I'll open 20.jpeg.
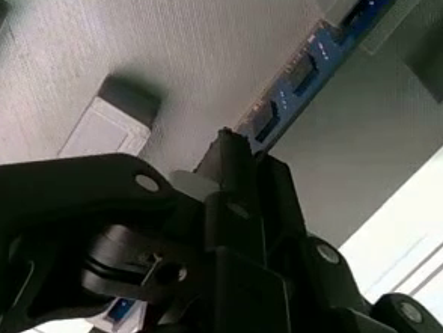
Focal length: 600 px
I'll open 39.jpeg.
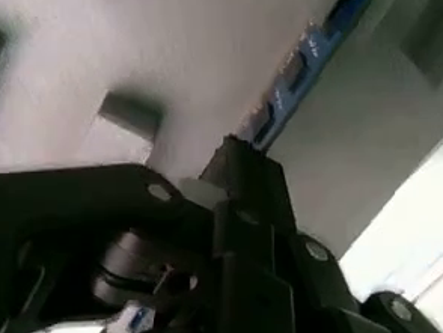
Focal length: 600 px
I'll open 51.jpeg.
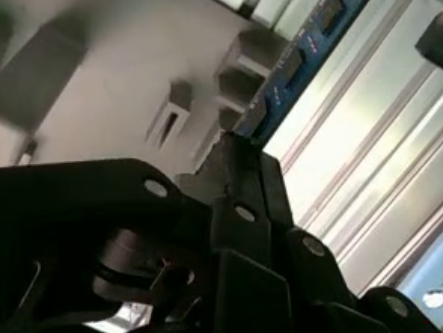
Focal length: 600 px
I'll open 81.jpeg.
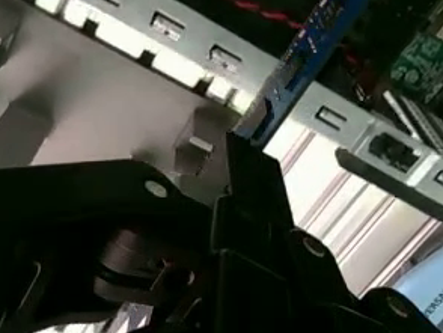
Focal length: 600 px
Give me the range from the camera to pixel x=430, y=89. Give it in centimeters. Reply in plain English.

Roughly 37.9 cm.

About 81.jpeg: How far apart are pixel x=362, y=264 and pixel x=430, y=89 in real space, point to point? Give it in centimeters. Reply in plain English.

Roughly 14.8 cm in a straight line.

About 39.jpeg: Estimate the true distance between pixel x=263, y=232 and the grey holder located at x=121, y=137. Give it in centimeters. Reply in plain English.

Best guess: 6.1 cm.

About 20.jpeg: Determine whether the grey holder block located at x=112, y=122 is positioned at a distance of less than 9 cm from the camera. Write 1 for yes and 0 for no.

0

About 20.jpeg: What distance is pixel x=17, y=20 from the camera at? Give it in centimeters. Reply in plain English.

Approximately 15.6 cm.

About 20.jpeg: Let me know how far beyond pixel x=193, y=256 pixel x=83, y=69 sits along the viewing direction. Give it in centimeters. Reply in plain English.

That's about 5.1 cm.

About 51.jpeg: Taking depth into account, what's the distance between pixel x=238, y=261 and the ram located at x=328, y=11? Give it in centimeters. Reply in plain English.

Straight line: 8.8 cm.

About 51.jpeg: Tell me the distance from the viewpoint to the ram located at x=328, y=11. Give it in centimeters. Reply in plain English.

16.3 cm.

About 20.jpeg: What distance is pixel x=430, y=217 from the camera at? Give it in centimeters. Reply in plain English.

19.4 cm.

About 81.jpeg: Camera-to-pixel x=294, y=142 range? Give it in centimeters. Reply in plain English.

It's roughly 41.1 cm from the lens.

